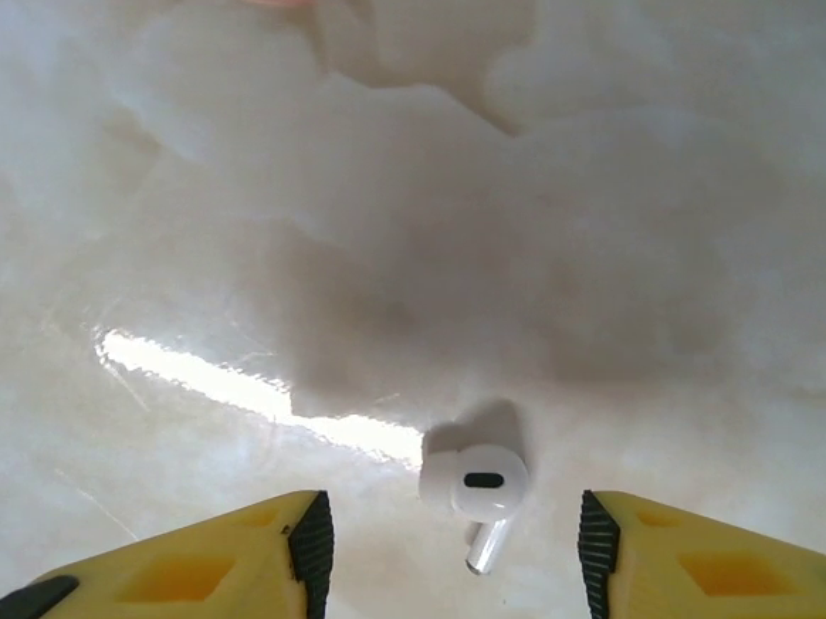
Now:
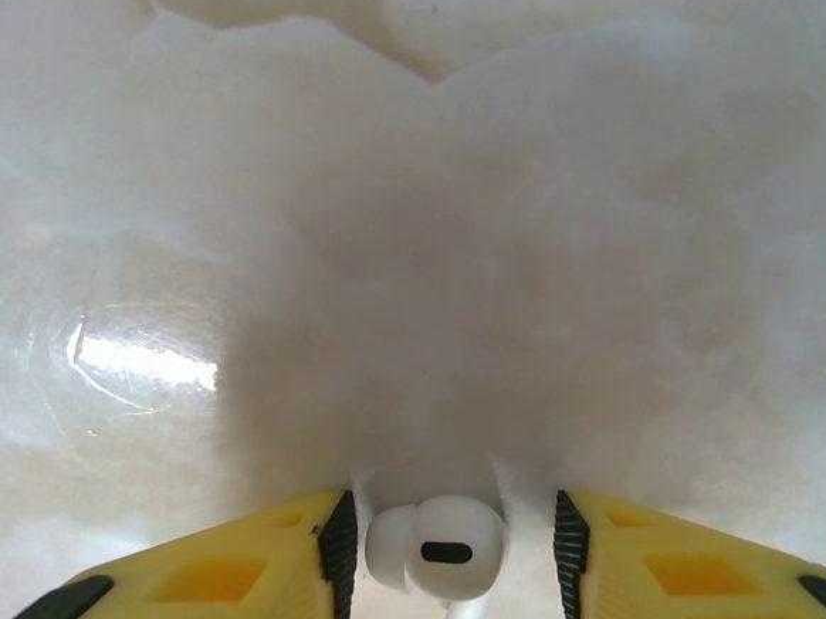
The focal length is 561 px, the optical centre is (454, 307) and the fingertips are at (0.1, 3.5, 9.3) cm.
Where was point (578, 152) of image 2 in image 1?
[607, 195]
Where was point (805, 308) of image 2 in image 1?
[770, 328]
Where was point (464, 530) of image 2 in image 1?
[497, 470]
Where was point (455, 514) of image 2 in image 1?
[491, 458]
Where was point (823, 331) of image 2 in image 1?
[783, 347]
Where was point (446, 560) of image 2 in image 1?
[483, 485]
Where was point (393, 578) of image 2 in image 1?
[439, 504]
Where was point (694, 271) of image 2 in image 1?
[686, 292]
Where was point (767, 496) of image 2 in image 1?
[735, 477]
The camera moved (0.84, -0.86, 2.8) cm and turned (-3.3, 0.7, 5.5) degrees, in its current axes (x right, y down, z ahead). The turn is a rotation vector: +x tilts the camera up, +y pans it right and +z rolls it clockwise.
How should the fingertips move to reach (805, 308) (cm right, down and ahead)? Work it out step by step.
In image 1: (770, 328)
Lens distortion: small
With the camera's turn undone = (770, 328) rotated by (3.3, -0.7, -5.5) degrees = (760, 266)
Parallax in x = 760 - 805 = -45 px
Pixels from centre = 760 - 454 = 306 px
Depth = (focal length * move right - pixels from centre * move ahead) / parallax = (561 * 0.84 - 306 * 2.8) / (-45) = (471.24 - 856.8) / (-45) = -385.56 / (-45) = 8.6 cm
Right of the camera = (x - centre x) * depth / focal length = (805 - 454) * 8.6 / 561 = 5.4 cm
Down from the camera = (y - centre y) * depth / focal length = (308 - 307) * 8.6 / 561 = 0.0 cm
Offset = (right, down, depth) - fingertips = (5.4, 0.0, 8.6) - (0.1, 3.5, 9.3) = (5.3, -3.5, -0.7) cm
Between the fingers? no
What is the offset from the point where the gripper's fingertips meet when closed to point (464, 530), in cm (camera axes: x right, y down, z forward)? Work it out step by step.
In image 1: (497, 470)
Lens distortion: small
With the camera's turn undone = (497, 470) rotated by (3.3, -0.7, -5.5) degrees = (503, 431)
Parallax in y = 431 - 530 = -99 px
Pixels from centre = 431 - 307 = 124 px
Depth = (focal length * move down - pixels from centre * move ahead) / parallax = (561 * (-0.86) - 124 * 2.8) / (-99) = (-482.46 - 347.2) / (-99) = -829.66 / (-99) = 8.4 cm
Right of the camera = (x - centre x) * depth / focal length = (464 - 454) * 8.4 / 561 = 0.1 cm
Down from the camera = (y - centre y) * depth / focal length = (530 - 307) * 8.4 / 561 = 3.3 cm
Offset = (right, down, depth) - fingertips = (0.1, 3.3, 8.4) - (0.1, 3.5, 9.3) = (0.0, -0.2, -0.9) cm
Between the fingers? yes
